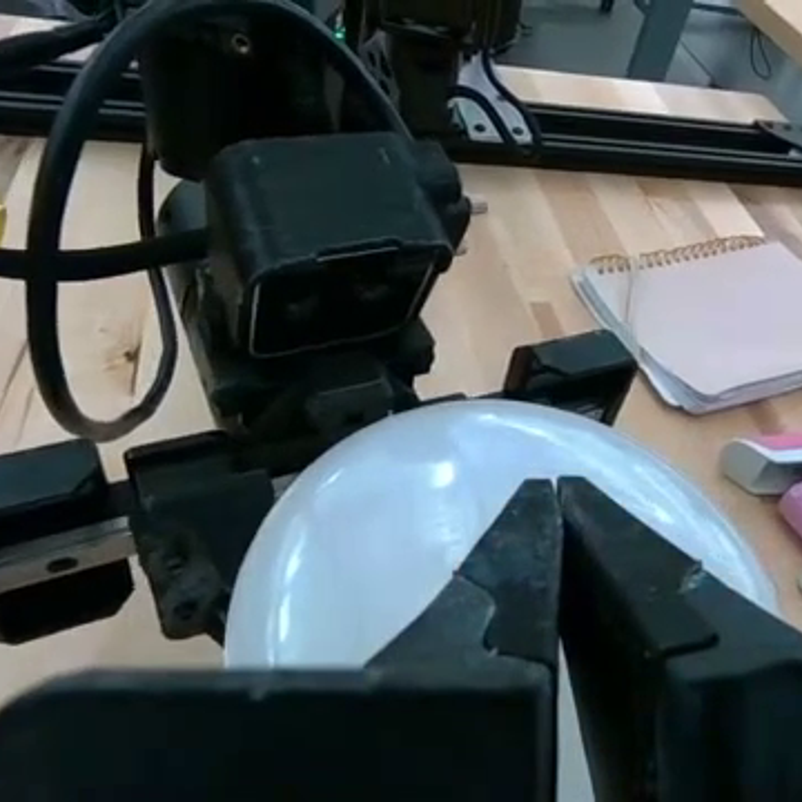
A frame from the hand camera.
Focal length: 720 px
(1) How far is the globe at (368, 524) beyond where the jaws currently end, along the gripper axis? [centimetres]
Solution: ~1 cm.
(2) Aligning with the globe at (368, 524). Lateral correction? Vertical correction? [centimetres]
Solution: 3 cm to the left / 1 cm down.
